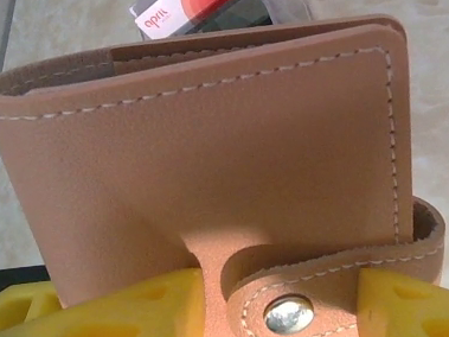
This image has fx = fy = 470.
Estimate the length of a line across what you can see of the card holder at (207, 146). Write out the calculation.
Real span: about 6.9 cm
Edge pixels: (39, 248), (414, 196)
Span in pixels = sqrt((414 - 39)^2 + (248 - 196)^2) = 379 px
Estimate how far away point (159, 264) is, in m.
0.084
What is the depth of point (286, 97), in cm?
7.2
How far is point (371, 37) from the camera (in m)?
0.070
